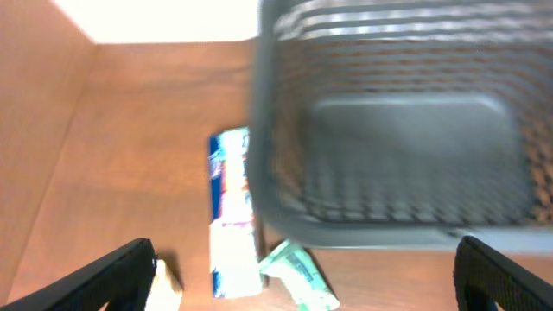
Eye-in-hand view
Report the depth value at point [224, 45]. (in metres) 0.64
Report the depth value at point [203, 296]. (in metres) 0.47
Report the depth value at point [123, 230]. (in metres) 0.52
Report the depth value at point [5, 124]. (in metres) 0.50
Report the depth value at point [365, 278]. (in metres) 0.45
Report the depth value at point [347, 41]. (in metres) 0.40
